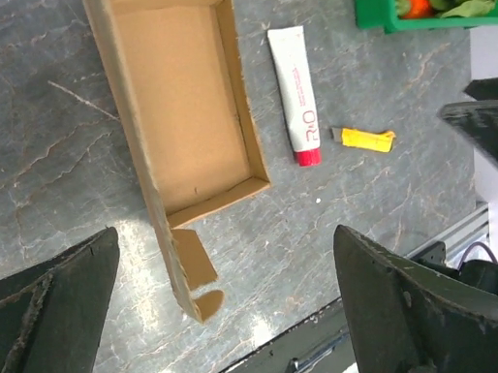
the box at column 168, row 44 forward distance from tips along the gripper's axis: 10.1 in.
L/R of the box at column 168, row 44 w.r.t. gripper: Left.
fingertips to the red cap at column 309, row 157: 12.6 in.
